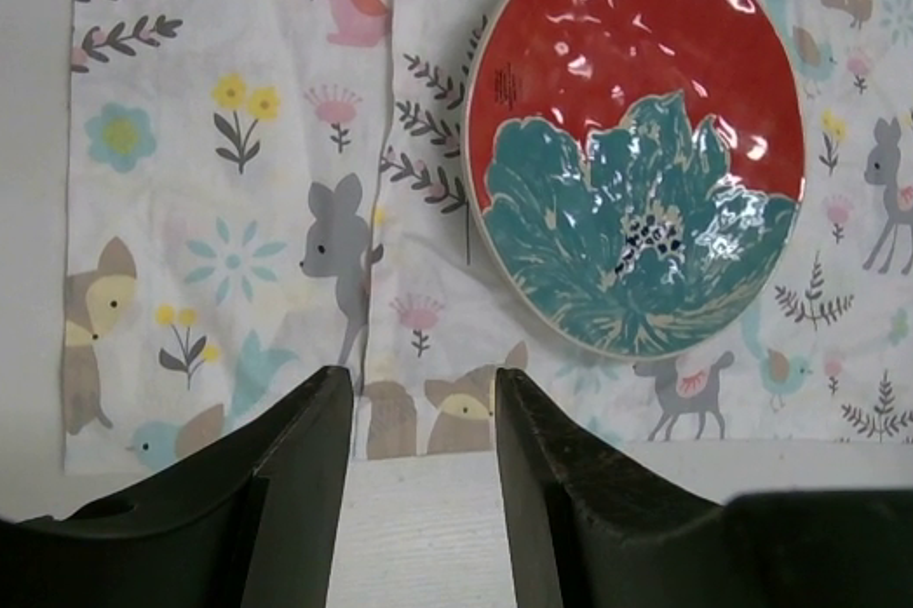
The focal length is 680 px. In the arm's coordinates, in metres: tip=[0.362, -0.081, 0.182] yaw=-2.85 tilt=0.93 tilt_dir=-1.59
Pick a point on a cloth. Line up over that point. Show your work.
Cloth: at (279, 33)
Where the gripper would land: (288, 333)
Offset right in the image ≈ -0.005 m
Offset up in the image ≈ 0.131 m
Image right, in the arm's axes = (cos(yaw), sin(yaw)) = (cos(-2.85), sin(-2.85)) = (-0.958, -0.287)
Image up, in the arm's axes = (-sin(yaw), cos(yaw)) = (0.287, -0.958)
Move = offset right × image right + offset up × image up = -0.005 × (-0.958, -0.287) + 0.131 × (0.287, -0.958) = (0.042, -0.124) m
Goal = tip + move = (0.362, -0.081) + (0.042, -0.124) = (0.404, -0.205) m
Length of the move = √(0.042² + (-0.124)²) = 0.131 m
Lined up to begin with (within 0.02 m)? 0.131 ≥ 0.02, so no
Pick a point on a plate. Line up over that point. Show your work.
Plate: at (636, 138)
Where the gripper would land: (288, 333)
Offset right in the image ≈ 0.181 m
Offset up in the image ≈ 0.099 m
Image right, in the arm's axes = (cos(yaw), sin(yaw)) = (cos(-2.85), sin(-2.85)) = (-0.958, -0.287)
Image up, in the arm's axes = (-sin(yaw), cos(yaw)) = (0.287, -0.958)
Move = offset right × image right + offset up × image up = 0.181 × (-0.958, -0.287) + 0.099 × (0.287, -0.958) = (-0.145, -0.147) m
Goal = tip + move = (0.362, -0.081) + (-0.145, -0.147) = (0.217, -0.228) m
Length of the move = √((-0.145)² + (-0.147)²) = 0.206 m
Lined up to begin with (within 0.02 m)? 0.206 ≥ 0.02, so no
